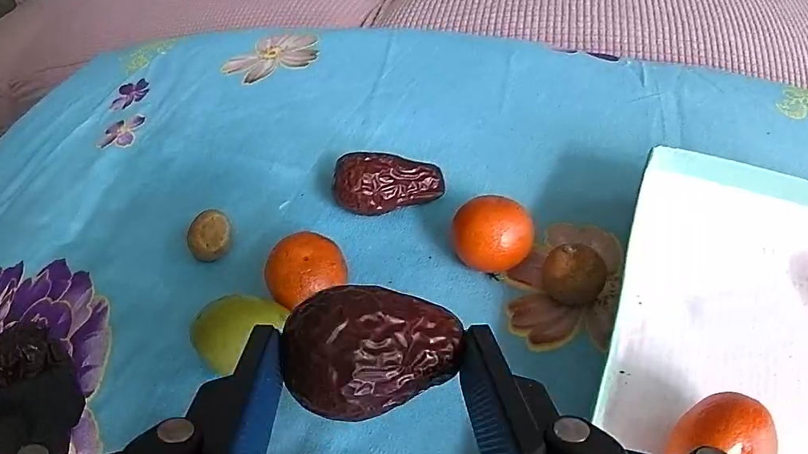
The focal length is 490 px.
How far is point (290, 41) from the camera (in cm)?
41.0
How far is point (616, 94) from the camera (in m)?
0.28
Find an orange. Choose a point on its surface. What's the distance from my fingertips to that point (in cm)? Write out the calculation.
Where the fingertips would meet: at (370, 347), depth ≈ 12.9 cm
Orange: at (306, 269), depth ≈ 20.1 cm
Forward = object depth - fingertip depth = 20.1 - 12.9 = 7.2 cm
Right of the fingertips ≈ -2.6 cm
Down from the fingertips ≈ -1.3 cm
Straight-line distance = √(forward² + right² + down²) = √(7.2² + (-2.6)² + (-1.3)²) = 7.8 cm
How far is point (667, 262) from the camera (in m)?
0.19
